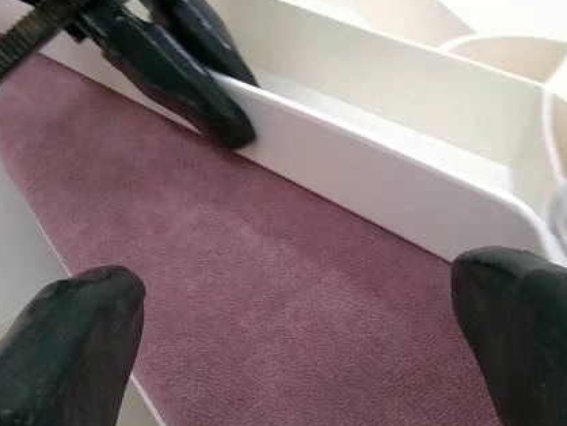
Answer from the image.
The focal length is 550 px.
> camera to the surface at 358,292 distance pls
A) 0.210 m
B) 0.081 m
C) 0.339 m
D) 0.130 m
A
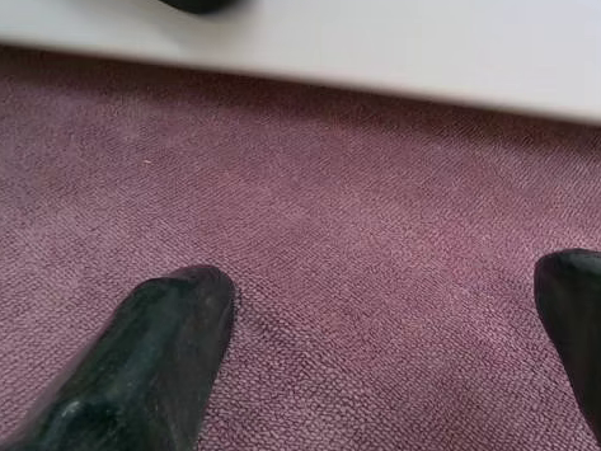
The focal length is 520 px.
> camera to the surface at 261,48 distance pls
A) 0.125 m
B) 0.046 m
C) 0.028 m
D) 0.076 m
A
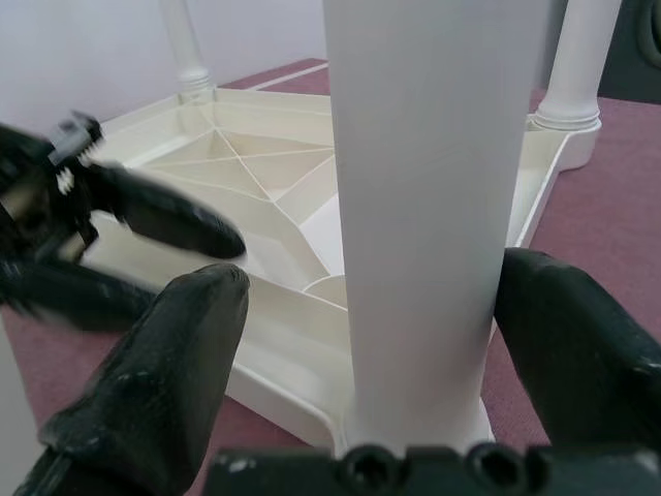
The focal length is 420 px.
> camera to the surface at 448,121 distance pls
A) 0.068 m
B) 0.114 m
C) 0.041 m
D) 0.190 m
A
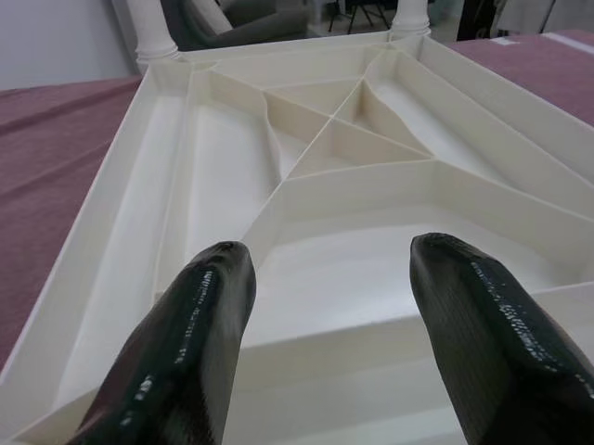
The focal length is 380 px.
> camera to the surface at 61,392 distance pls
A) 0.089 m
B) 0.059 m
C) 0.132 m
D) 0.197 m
C
